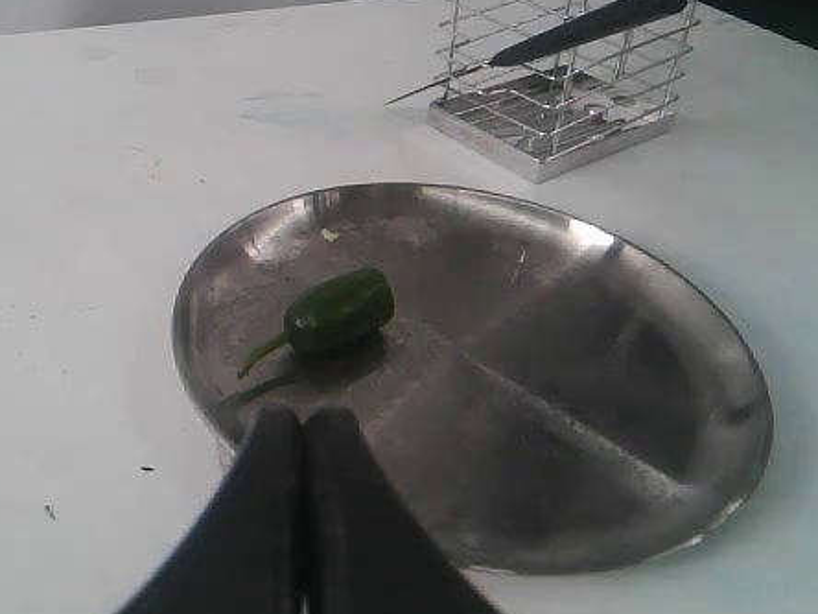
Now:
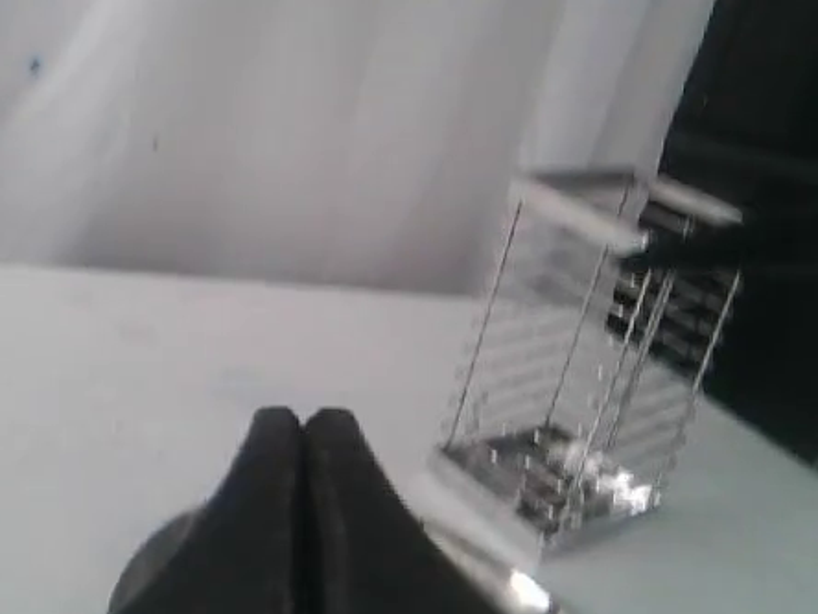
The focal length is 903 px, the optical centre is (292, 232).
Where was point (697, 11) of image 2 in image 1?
out of view
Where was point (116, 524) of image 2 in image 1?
[169, 252]
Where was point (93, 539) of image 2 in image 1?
[148, 268]
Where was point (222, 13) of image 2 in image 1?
out of view
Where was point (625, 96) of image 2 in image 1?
out of view
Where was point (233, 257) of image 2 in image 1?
out of view
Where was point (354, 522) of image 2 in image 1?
on the gripper
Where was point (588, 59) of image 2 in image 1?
out of view
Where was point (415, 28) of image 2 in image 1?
out of view
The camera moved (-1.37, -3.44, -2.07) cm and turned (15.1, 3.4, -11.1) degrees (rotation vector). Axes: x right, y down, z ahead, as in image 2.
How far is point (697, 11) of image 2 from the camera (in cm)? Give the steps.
Match in image 1: out of view, so can't triangulate
Estimated depth ≈ 97.8 cm
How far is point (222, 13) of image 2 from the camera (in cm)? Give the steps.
Match in image 1: out of view, so can't triangulate
Estimated depth ≈ 80.2 cm
